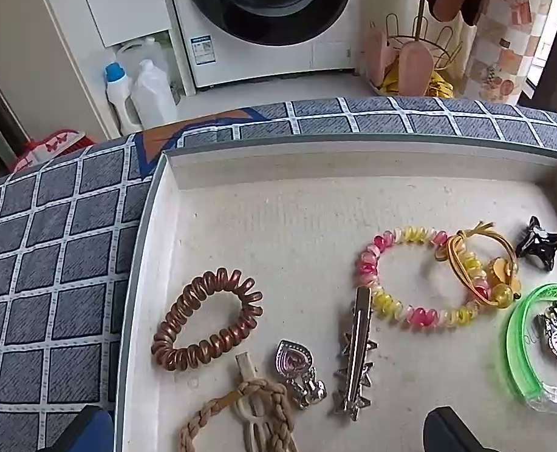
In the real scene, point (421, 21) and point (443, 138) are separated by 122.1 cm, point to point.
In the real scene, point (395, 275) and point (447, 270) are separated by 3.2 cm, point to point.
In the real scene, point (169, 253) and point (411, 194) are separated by 15.5 cm, point to point.
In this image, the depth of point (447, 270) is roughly 19.6 cm.
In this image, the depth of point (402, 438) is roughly 14.4 cm.
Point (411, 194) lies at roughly 23.2 cm from the camera.
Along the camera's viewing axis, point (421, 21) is 113.7 cm out.
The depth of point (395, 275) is 19.6 cm.
